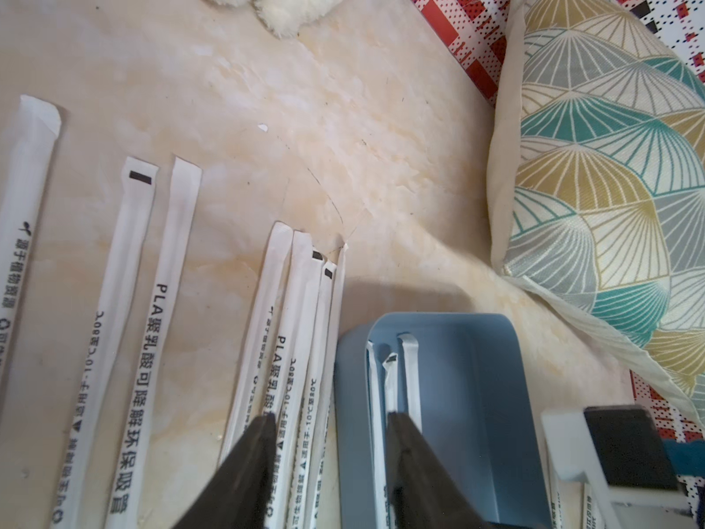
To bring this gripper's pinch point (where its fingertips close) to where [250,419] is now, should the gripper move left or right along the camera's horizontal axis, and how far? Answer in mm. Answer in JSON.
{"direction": "left", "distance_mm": 48}

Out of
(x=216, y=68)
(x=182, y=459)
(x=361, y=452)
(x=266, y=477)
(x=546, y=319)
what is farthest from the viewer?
(x=546, y=319)

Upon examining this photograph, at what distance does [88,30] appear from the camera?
0.145 meters

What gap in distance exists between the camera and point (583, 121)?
293 millimetres

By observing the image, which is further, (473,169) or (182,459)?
(473,169)

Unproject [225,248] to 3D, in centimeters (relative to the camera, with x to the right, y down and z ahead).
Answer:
(-7.5, -0.9, 16.9)

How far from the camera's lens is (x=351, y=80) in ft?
0.910

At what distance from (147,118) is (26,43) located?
0.176 ft

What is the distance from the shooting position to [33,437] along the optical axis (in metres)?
0.106

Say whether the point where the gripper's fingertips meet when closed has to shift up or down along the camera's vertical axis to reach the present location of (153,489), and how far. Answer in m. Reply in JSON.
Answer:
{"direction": "down", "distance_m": 0.044}

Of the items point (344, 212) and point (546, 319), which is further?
point (546, 319)

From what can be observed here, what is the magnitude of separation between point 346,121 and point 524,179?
0.515 feet

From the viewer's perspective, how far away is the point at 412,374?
0.238 metres

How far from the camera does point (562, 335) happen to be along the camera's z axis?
1.499 feet

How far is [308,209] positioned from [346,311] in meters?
0.075

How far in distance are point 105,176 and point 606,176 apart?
0.344 m

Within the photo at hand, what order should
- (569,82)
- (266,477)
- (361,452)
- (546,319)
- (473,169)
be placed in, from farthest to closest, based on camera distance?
1. (546,319)
2. (473,169)
3. (569,82)
4. (361,452)
5. (266,477)

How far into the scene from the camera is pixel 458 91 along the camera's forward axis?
0.416m

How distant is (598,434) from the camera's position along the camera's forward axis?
0.511 ft

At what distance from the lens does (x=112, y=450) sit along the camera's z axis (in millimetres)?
120

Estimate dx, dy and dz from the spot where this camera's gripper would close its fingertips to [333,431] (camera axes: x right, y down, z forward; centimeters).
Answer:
(-0.5, 5.1, 9.6)

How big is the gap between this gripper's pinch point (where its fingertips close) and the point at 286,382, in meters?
0.088

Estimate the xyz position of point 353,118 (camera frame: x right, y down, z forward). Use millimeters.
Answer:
(0, -123, 268)

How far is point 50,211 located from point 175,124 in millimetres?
76

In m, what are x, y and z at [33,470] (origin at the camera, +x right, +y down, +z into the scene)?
(-0.122, 0.074, 0.104)

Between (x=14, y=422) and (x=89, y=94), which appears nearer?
(x=14, y=422)
